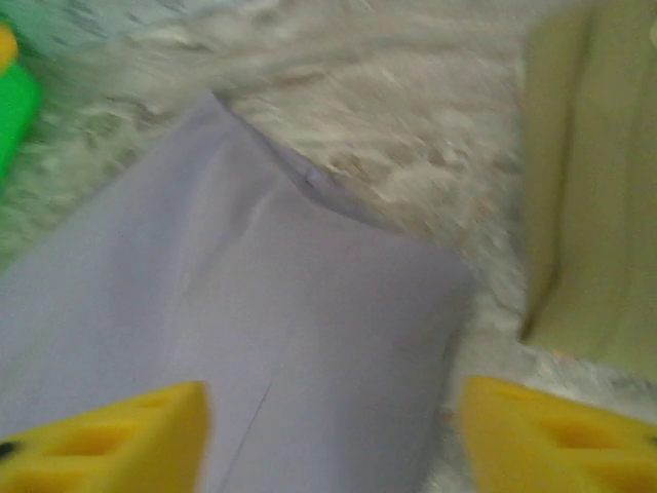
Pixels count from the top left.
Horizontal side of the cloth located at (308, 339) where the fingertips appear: right
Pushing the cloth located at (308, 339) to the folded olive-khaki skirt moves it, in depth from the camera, closer
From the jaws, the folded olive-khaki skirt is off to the right as seen in the photo.
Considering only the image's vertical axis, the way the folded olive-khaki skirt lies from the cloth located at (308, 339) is up.
